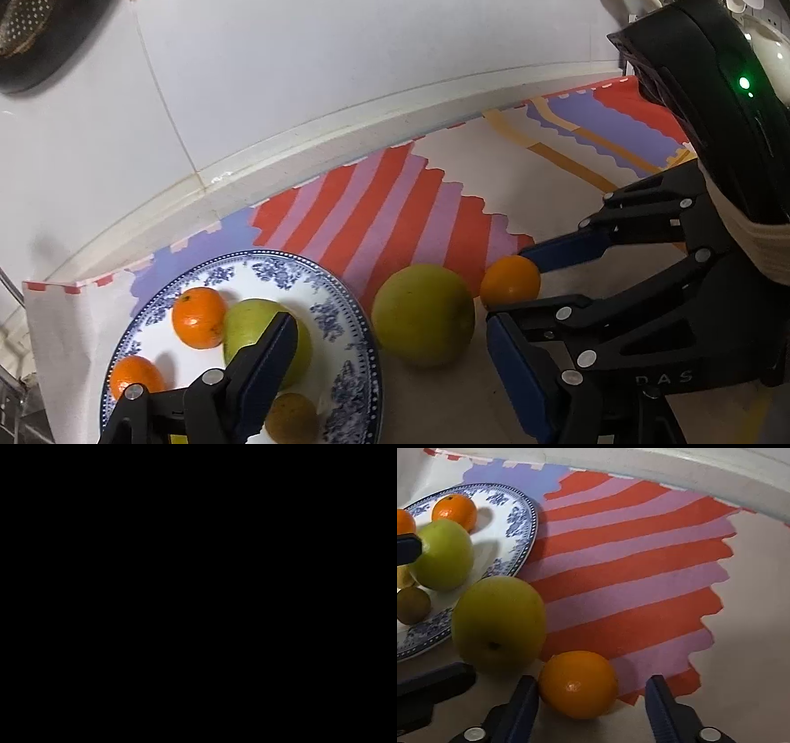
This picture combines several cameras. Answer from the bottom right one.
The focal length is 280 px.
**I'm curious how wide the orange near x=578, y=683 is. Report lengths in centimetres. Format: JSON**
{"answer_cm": 3.4}

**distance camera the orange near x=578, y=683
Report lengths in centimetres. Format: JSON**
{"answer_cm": 11.0}

